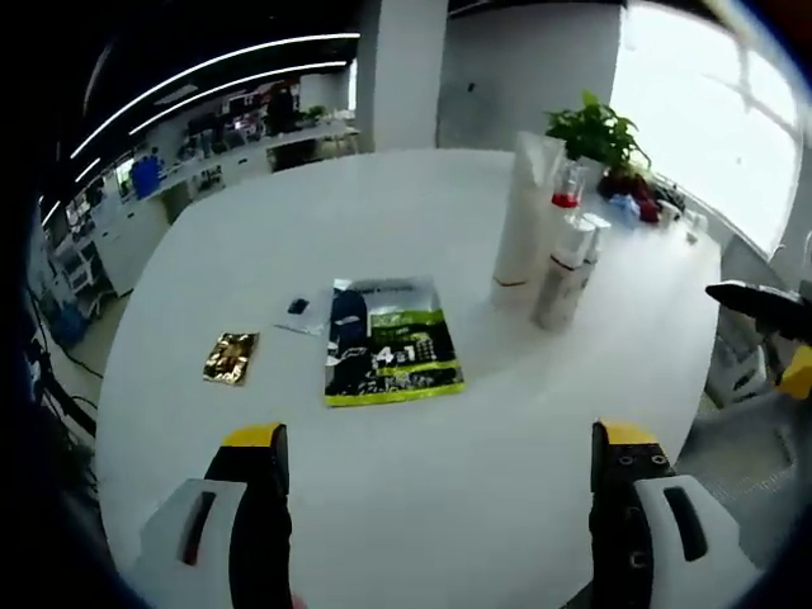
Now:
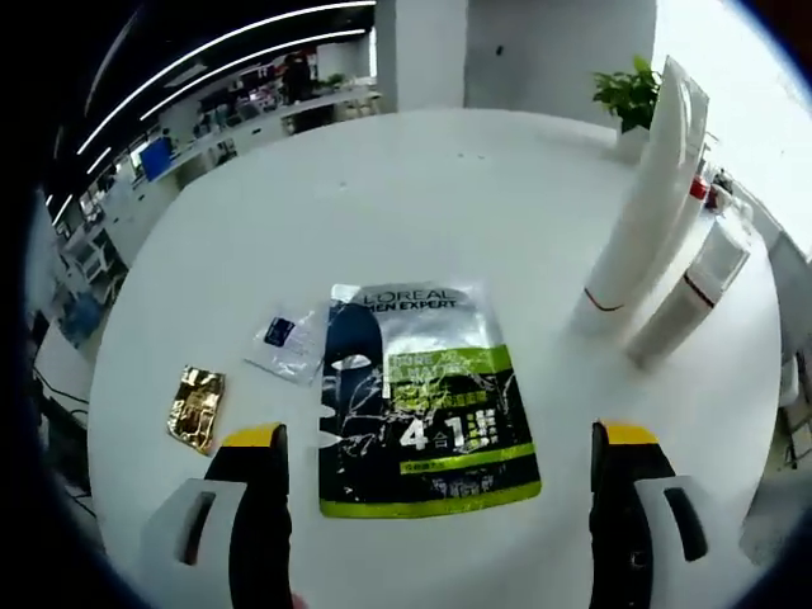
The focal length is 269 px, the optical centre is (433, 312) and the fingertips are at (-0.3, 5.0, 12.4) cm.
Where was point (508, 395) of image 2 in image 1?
[441, 334]
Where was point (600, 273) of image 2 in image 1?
[499, 259]
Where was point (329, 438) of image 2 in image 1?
[332, 360]
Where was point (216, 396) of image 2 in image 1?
[250, 348]
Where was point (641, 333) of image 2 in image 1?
[535, 300]
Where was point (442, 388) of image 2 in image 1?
[402, 330]
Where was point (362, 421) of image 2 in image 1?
[353, 350]
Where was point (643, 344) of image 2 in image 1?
[537, 307]
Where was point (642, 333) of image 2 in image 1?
[536, 299]
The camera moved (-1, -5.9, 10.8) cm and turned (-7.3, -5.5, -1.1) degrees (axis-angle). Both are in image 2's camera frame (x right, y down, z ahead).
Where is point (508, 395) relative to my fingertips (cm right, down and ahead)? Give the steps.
Match in image 1: (441, 334)
Lens distortion: small
Without the rotation = (441, 334) rotated by (7.3, 5.5, 1.1) degrees = (467, 300)
Parallax in y = 300 − 395 = -95 px
Pixels from centre = 300 − 312 = -12 px
Depth = (focal length × move down − pixels from centre × move ahead) / parallax = (269 × (-5.9) − (-12) × 10.8) / (-95) = (-1587.1 − (-129.6)) / (-95) = -1457.5 / (-95) = 15.3 cm
Right of the camera ≈ 4.6 cm
Down from the camera ≈ 5.0 cm
From the fingertips = (right, down, depth) − fingertips = (4.6, 5.0, 15.3) − (-0.3, 5.0, 12.4) = (4.9, 0.0, 2.9) cm
Between the fingers? no
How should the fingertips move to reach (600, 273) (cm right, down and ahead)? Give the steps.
Match in image 1: (499, 259)
Lens distortion: too large to triangulate
Depth by eye ≈ 14.1 cm
Right of the camera ≈ 10.3 cm
Down from the camera ≈ -2.4 cm
From the fingertips = (right, down, depth) − fingertips = (10.3, -2.4, 14.1) − (-0.3, 5.0, 12.4) = (10.6, -7.4, 1.7) cm
Between the fingers? no
